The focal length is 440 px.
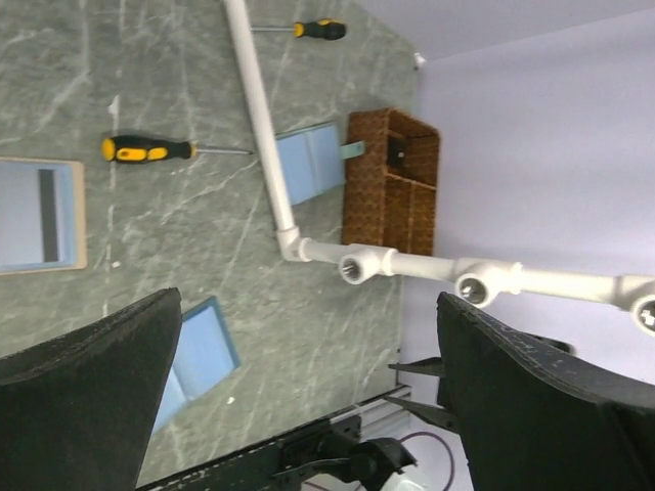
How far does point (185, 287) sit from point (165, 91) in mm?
228

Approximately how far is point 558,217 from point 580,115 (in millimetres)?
181

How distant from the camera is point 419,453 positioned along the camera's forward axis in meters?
0.946

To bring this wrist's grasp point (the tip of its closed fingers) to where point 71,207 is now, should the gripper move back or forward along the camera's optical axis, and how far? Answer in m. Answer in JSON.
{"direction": "forward", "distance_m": 0.276}

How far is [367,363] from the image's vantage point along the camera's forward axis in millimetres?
837

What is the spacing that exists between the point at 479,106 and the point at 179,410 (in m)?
0.764

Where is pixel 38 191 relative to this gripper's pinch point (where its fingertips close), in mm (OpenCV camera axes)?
(-259, -68, 252)

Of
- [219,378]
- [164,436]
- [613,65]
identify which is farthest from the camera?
[613,65]

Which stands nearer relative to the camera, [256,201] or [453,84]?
[256,201]

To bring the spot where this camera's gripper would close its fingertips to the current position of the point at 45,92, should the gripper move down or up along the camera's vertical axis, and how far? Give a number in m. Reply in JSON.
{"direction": "up", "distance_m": 0.161}

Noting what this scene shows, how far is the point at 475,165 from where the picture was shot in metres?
0.884

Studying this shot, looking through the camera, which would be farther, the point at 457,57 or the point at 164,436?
the point at 457,57

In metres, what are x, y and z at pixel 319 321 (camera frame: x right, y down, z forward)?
(-0.013, 0.124, 0.722)

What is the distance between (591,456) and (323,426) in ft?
2.401

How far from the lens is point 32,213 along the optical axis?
0.400m

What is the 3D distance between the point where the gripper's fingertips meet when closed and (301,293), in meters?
0.539

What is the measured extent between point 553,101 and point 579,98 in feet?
0.140

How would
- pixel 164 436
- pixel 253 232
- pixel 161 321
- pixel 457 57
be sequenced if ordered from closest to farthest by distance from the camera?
pixel 161 321 → pixel 164 436 → pixel 253 232 → pixel 457 57

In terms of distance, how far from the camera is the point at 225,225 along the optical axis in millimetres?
570

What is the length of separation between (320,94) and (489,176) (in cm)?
38.1

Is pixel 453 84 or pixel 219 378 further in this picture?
pixel 453 84

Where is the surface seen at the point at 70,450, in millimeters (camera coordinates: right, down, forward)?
(-50, 40, 84)

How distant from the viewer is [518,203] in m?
0.830

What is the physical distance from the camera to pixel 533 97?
0.819 metres

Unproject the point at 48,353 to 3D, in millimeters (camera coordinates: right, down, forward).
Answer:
(-57, 22, 89)

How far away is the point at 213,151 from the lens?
0.549 meters

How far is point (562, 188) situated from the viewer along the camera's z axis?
785 mm
